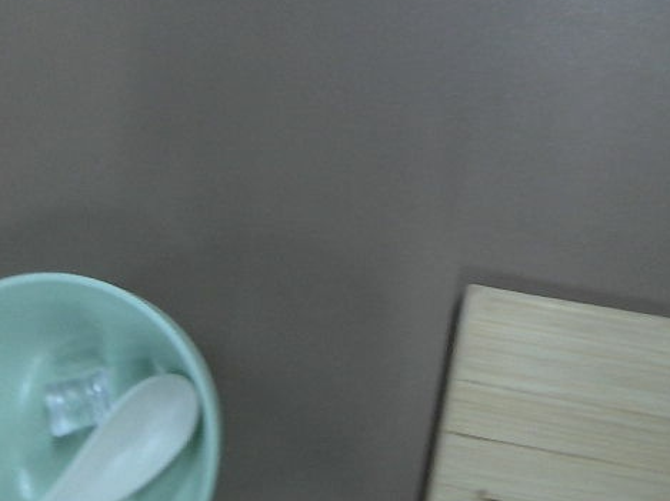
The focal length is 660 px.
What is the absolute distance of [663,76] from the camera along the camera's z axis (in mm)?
293

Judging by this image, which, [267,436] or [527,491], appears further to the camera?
[267,436]

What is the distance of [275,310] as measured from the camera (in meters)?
0.312

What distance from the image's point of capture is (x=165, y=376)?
30.3 cm

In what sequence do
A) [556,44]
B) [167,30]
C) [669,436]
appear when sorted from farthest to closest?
[167,30]
[556,44]
[669,436]

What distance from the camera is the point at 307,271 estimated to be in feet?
1.019

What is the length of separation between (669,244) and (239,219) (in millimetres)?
199

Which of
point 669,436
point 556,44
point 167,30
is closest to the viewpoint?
point 669,436

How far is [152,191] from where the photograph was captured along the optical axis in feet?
1.047

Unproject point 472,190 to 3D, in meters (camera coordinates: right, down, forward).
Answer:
(0.064, -0.028, 0.302)

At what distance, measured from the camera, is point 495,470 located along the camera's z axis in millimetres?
285

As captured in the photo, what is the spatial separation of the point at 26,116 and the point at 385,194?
0.582 ft

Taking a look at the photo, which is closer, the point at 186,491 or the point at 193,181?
the point at 186,491

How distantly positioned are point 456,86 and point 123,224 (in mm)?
170

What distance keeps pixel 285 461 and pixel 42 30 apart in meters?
0.237

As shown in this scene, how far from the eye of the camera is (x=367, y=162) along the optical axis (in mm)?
308

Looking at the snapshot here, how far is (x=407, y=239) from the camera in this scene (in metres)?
0.305

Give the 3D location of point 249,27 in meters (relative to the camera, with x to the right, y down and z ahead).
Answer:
(-0.041, -0.107, 0.314)

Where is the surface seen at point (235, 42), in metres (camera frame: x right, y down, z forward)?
(-0.048, -0.100, 0.315)

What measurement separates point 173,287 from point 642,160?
0.226 metres

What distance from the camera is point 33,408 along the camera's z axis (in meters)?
0.314

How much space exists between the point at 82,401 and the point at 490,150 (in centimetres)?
22.0

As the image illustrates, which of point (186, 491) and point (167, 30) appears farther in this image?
point (167, 30)
